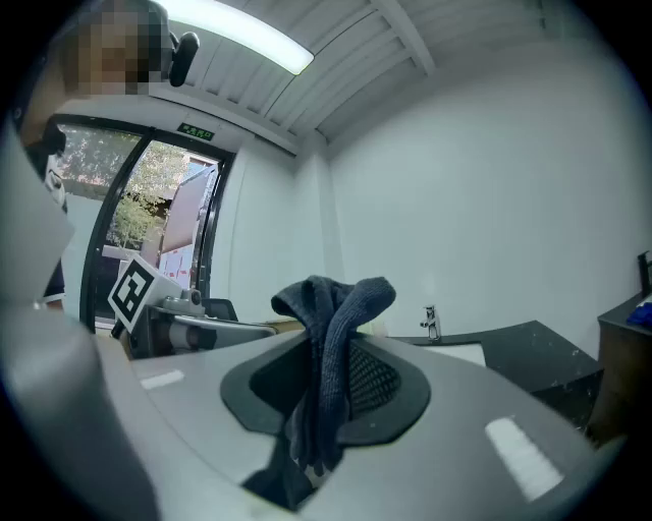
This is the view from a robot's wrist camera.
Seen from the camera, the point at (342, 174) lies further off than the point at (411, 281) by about 50 cm.
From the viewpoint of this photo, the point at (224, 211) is 92 cm away.
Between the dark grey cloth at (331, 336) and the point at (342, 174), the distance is 144 cm.
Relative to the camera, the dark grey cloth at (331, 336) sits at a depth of 9 cm.
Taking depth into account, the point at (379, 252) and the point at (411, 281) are 26 cm apart.
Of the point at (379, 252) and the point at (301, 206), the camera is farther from the point at (301, 206).
